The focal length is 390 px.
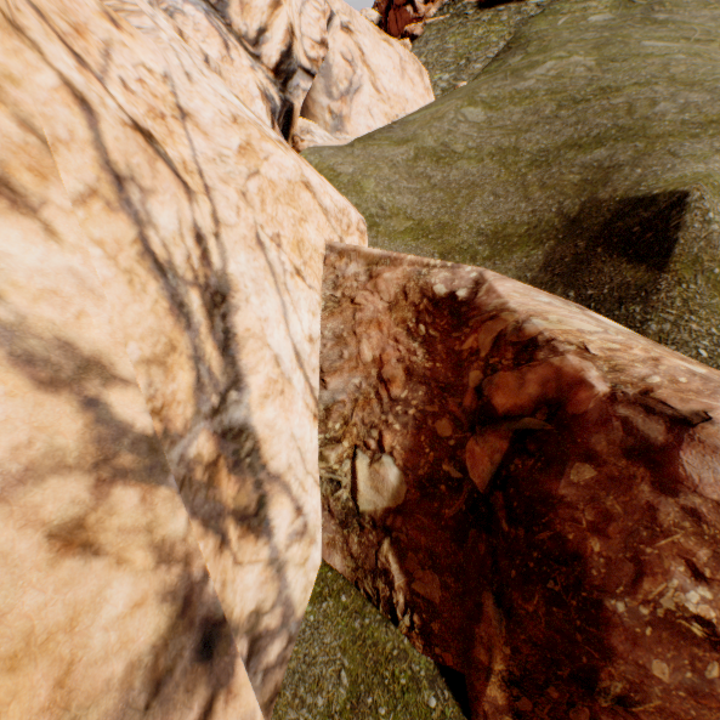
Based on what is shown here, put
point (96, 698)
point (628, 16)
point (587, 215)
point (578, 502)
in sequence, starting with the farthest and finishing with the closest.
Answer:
point (628, 16) > point (587, 215) > point (578, 502) > point (96, 698)

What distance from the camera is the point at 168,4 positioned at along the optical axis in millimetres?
9162

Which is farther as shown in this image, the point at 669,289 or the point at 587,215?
the point at 587,215

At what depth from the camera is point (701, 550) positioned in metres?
2.84

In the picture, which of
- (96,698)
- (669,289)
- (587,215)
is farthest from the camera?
(587,215)

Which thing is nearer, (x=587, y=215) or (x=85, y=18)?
(x=85, y=18)

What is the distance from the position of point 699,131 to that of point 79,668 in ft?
38.3

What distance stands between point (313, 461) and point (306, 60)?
13.5 meters

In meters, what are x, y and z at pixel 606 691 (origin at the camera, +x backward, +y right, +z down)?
(-3.01, 1.90, 2.56)

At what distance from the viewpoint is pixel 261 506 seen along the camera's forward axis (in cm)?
473

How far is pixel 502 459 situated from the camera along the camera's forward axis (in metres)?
4.25

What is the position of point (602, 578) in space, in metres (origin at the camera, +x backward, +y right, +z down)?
(-3.15, 1.97, 1.77)

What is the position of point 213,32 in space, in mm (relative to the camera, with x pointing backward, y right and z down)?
(-9927, -3769, -8404)

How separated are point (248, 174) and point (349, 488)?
5.04 meters

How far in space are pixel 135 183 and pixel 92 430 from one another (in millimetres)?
2641

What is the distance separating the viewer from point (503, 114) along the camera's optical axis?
41.0 feet

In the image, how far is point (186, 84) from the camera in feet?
19.4

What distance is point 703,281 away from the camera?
16.6ft

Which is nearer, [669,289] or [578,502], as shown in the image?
[578,502]

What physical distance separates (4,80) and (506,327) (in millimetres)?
5012

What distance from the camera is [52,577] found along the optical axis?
184 centimetres

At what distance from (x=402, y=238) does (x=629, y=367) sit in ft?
22.7

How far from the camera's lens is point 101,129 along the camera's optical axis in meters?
3.45
